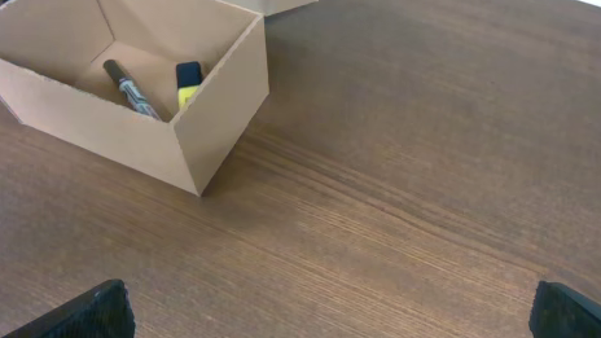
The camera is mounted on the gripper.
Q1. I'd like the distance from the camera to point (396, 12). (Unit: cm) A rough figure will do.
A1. 51 centimetres.

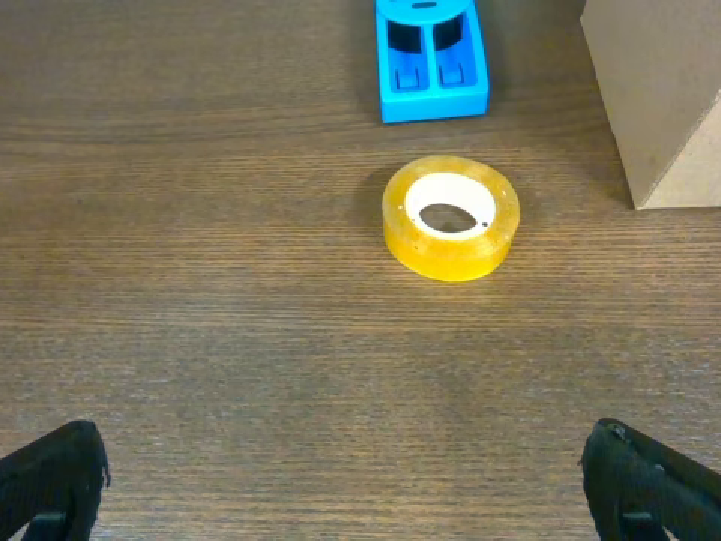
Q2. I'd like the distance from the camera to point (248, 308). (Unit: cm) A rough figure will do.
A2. 21 centimetres.

